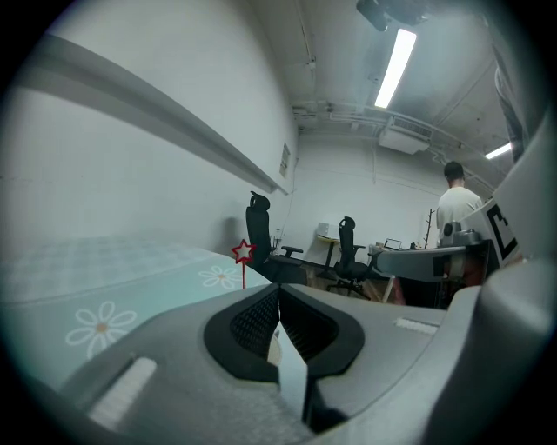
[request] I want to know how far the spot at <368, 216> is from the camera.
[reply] 95.0 inches
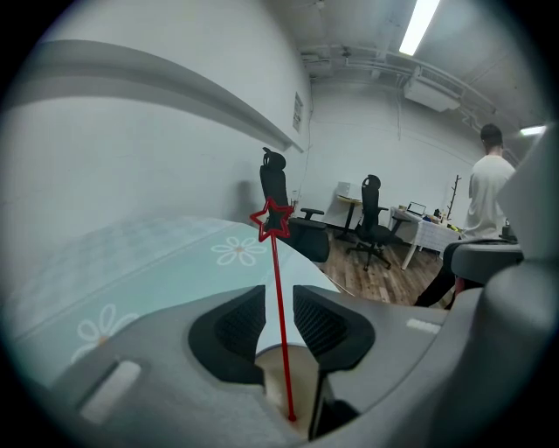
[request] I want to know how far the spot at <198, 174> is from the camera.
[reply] 30.7 inches
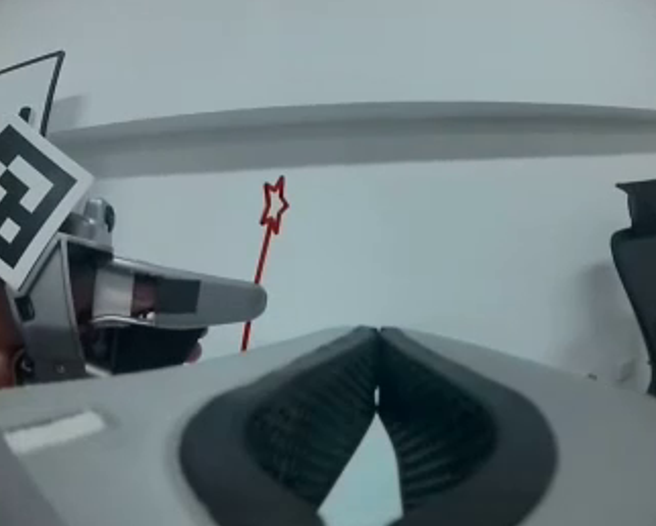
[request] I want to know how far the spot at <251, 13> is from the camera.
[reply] 33.3 inches
